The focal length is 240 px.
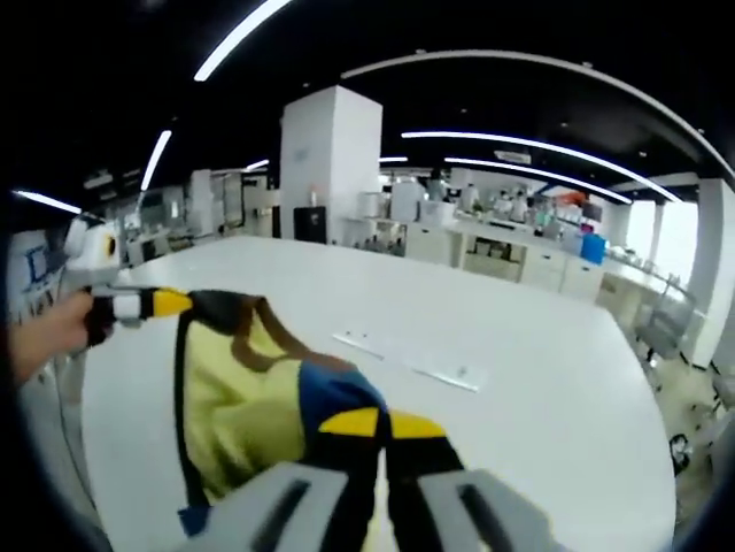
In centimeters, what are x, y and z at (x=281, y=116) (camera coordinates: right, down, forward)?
(-137.1, -256.4, 254.9)

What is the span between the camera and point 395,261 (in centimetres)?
98.6

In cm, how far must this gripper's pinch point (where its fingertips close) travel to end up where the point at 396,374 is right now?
26.2

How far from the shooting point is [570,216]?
3963 mm

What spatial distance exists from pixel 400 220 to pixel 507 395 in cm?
227.5

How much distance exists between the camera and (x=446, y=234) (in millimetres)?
2202

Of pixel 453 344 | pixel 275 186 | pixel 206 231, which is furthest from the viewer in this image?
pixel 206 231

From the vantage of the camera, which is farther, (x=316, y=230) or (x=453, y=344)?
(x=316, y=230)

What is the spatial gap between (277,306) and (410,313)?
0.337 m

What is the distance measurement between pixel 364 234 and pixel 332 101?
1779 millimetres

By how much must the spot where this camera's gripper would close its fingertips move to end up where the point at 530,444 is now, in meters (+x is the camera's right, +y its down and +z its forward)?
(0.194, 0.145, 0.104)

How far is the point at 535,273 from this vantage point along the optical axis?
6.029 ft

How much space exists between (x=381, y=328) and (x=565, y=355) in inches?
16.72

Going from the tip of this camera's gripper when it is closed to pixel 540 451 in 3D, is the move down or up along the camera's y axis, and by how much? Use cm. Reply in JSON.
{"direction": "down", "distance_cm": 15.2}

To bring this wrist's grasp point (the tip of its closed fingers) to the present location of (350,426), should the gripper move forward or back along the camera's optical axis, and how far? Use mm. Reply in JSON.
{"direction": "back", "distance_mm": 35}

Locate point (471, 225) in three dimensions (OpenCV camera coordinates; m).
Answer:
(1.128, -0.843, 2.674)

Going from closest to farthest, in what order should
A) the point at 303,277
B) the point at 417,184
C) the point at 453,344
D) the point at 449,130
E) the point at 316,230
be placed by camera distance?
the point at 453,344 < the point at 303,277 < the point at 417,184 < the point at 316,230 < the point at 449,130

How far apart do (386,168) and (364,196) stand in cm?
485.5

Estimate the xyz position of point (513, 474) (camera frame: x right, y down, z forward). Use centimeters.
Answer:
(16.3, 21.4, 19.6)

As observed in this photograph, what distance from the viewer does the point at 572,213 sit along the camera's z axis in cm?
390.5

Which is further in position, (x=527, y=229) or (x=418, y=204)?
(x=527, y=229)

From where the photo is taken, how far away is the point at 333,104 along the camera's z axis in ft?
6.954

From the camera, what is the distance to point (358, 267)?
0.893m

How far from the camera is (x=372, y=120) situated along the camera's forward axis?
8.888ft

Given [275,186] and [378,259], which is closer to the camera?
[378,259]

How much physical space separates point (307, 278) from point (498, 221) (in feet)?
15.776

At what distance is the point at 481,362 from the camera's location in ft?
1.325
